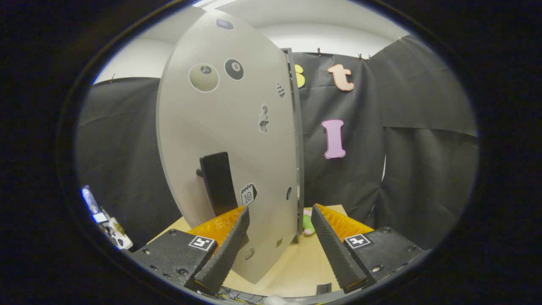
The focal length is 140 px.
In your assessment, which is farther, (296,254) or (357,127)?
(357,127)

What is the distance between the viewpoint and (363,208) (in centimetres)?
91.0

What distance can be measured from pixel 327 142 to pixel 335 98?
382 millimetres

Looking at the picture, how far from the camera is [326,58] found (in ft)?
2.513

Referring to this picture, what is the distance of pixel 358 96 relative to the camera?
2.559ft

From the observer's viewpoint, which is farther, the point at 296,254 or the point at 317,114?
the point at 317,114

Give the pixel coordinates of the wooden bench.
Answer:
[292,270]

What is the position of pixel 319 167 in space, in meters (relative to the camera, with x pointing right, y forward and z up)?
(0.325, 0.956, -0.115)

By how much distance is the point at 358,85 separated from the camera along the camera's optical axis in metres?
0.756

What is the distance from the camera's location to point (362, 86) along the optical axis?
74.8 cm

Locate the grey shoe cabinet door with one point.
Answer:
(228,127)

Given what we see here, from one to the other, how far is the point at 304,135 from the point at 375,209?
3.265 feet

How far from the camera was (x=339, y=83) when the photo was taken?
797 millimetres

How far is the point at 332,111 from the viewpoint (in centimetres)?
86.1

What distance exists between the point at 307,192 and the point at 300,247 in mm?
557

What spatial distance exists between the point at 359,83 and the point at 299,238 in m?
1.249

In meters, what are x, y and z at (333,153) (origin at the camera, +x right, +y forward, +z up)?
(0.420, 0.912, 0.002)

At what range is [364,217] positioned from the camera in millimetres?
918
